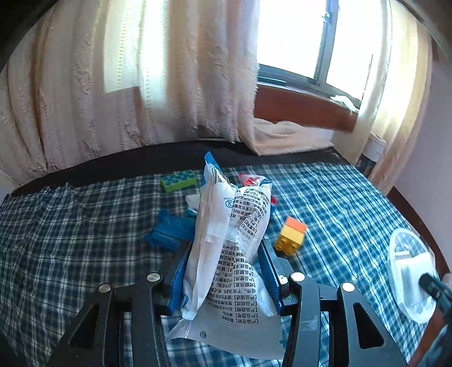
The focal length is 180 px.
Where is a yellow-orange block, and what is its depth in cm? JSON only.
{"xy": [291, 236], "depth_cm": 21.2}
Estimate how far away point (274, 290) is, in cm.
7.7
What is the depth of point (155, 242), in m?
0.207
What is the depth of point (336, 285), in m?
0.189
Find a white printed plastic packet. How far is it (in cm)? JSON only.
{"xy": [234, 226], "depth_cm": 10.3}
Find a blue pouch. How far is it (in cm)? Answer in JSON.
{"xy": [169, 230], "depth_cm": 21.0}
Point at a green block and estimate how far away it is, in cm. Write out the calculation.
Location: (178, 181)
Edges: (161, 185), (197, 175)
Size in pixels = √((197 − 161)² + (185 − 175)²) = 37 px
Real size ≈ 6.6 cm
Distance from the camera = focal length × real size / size in pixels = 180 × 6.6 / 37 = 32.1 cm
